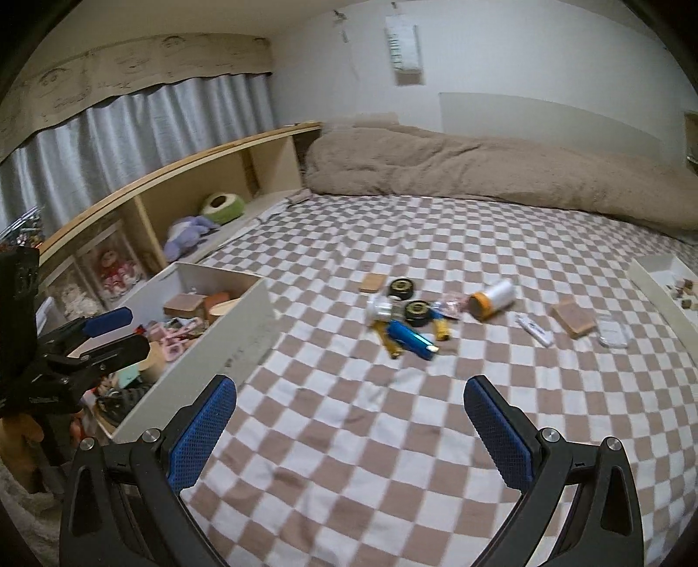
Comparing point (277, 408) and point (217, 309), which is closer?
point (277, 408)

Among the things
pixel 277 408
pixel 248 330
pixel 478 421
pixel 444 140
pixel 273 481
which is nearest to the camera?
pixel 478 421

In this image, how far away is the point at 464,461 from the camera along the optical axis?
22.9 centimetres

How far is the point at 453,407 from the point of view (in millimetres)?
287

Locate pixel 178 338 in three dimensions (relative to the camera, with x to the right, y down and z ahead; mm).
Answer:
(-253, 55, 335)

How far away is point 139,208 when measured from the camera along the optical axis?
49.8 centimetres

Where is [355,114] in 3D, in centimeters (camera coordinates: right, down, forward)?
(1.9, -88.3, 106.0)

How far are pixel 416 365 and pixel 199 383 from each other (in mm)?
286

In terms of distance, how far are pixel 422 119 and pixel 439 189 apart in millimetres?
444

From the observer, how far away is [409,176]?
89.6 cm

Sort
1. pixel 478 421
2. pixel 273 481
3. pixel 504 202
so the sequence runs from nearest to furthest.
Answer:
pixel 478 421
pixel 273 481
pixel 504 202

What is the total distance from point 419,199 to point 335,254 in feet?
1.415

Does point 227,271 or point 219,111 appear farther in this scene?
point 219,111

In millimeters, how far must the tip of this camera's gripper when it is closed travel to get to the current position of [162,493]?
101

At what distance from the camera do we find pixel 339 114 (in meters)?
1.112

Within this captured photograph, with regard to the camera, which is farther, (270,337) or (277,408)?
(270,337)

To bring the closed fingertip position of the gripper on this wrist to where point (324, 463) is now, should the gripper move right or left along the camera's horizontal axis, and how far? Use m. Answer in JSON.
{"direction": "left", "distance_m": 0.030}

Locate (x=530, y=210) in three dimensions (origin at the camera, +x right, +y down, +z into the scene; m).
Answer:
(0.580, -0.294, 0.698)

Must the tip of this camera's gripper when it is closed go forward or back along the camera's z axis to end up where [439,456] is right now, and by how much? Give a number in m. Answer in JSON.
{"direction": "forward", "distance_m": 0.112}

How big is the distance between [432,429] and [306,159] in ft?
3.743

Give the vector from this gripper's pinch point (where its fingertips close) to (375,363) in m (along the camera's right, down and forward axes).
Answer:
(0.033, 0.052, 0.244)

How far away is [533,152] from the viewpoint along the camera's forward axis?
70.9 cm

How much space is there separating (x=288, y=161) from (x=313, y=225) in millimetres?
459

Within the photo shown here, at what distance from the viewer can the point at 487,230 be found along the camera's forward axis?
24.64 inches

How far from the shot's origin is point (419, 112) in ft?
3.178

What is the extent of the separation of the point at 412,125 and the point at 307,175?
539 millimetres

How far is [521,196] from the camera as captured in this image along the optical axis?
2.382ft
